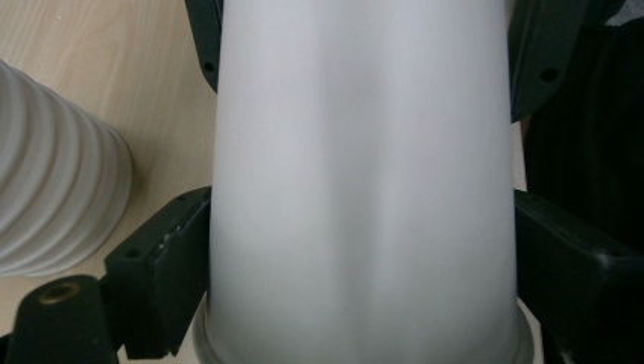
[INFO] point 88,229 distance from lens: 15.6 cm
[INFO] point 164,196 distance from lens: 17.1 cm
[INFO] point 2,222 distance from lens: 11.9 cm
[INFO] point 145,119 distance from lens: 18.5 cm
[INFO] point 549,15 distance from lens: 6.4 cm
